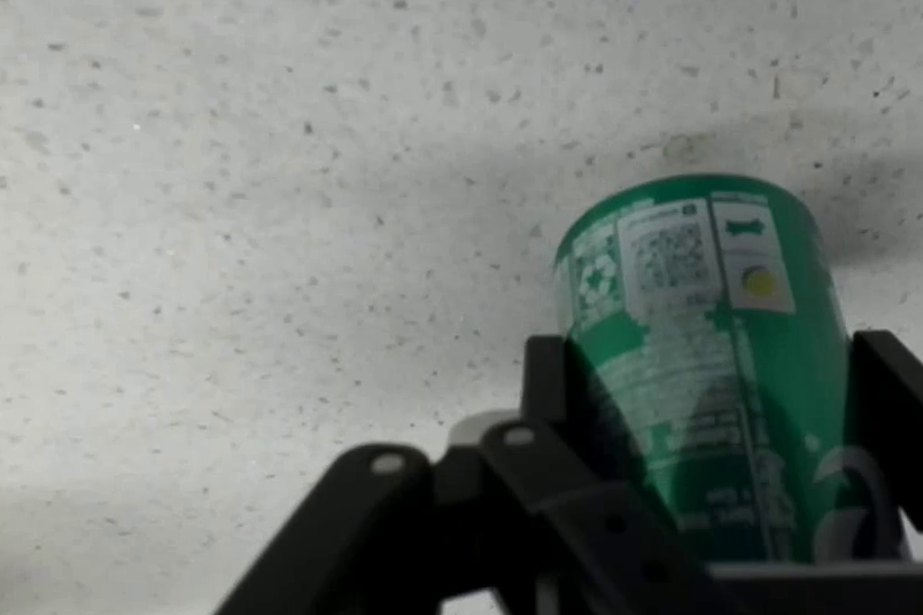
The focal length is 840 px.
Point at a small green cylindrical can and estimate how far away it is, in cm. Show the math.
Location: (698, 241)
Edges: (598, 409), (846, 343)
Size in the image = √((846 - 598)² + (409 - 343)²) = 257 px
Real size ≈ 4.6 cm
Distance from the camera = focal length · real size / size in the image = 840 · 4.6 / 257 = 15.0 cm
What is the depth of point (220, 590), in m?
0.316
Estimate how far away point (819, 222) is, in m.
0.212
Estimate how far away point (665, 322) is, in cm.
14.7
